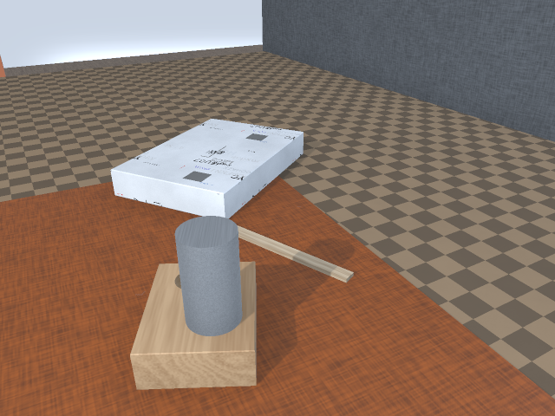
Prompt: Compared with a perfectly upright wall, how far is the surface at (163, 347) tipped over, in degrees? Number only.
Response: 90

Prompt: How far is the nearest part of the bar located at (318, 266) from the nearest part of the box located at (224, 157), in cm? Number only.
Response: 0.8

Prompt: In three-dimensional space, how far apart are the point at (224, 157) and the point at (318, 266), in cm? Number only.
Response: 17.7

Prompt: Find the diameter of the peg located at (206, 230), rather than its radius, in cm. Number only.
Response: 3.2

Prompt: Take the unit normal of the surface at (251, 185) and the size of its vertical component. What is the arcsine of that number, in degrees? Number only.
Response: 0

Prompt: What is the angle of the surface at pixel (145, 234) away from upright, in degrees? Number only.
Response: 90

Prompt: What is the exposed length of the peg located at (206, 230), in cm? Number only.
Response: 5.6

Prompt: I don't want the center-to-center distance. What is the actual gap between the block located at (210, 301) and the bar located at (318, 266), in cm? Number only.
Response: 4.6

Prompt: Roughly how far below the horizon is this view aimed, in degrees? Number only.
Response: 28

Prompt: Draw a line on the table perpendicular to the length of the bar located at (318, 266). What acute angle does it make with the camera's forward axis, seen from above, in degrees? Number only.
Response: 38

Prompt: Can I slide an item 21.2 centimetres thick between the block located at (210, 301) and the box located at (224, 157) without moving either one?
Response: No

